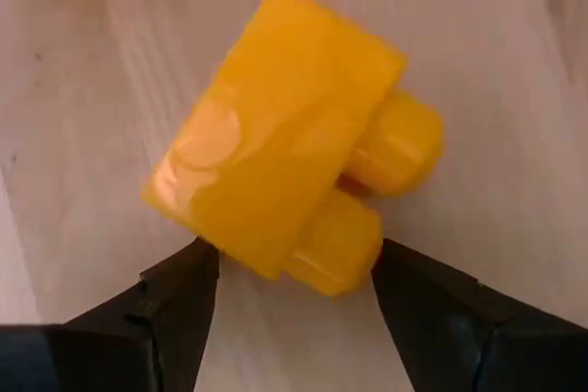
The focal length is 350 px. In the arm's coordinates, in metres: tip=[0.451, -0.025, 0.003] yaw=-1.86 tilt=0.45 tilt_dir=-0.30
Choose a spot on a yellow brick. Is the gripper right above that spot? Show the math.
Yellow brick: at (272, 163)
Going straight down, the gripper lands at: (296, 260)
Error right in the image ≈ -0.007 m
Error up in the image ≈ 0.024 m
Image right, in the arm's axes = (cos(yaw), sin(yaw)) = (cos(-1.86), sin(-1.86)) = (-0.285, -0.958)
Image up, in the arm's axes = (-sin(yaw), cos(yaw)) = (0.958, -0.285)
Move = error right × image right + error up × image up = -0.007 × (-0.285, -0.958) + 0.024 × (0.958, -0.285) = (0.025, 0.000) m
New position = tip + move = (0.451, -0.025) + (0.025, 0.000) = (0.476, -0.025) m
Distance to move = √(0.025² + 0.000²) = 0.025 m
Lined up (within 0.02 m)? 0.025 ≥ 0.02, so no
